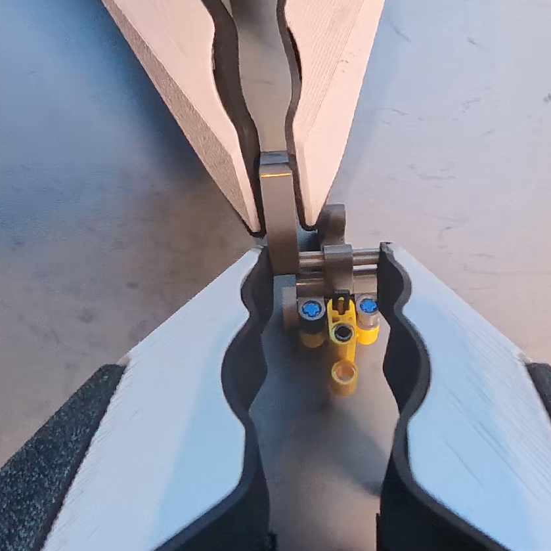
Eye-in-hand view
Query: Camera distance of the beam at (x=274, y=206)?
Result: 13.5 centimetres
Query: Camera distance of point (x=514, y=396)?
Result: 8.2 centimetres
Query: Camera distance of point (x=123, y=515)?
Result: 6.9 centimetres
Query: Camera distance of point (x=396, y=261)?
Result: 12.3 centimetres
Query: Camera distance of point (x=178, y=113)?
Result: 13.5 centimetres
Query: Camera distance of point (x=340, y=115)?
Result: 12.8 centimetres
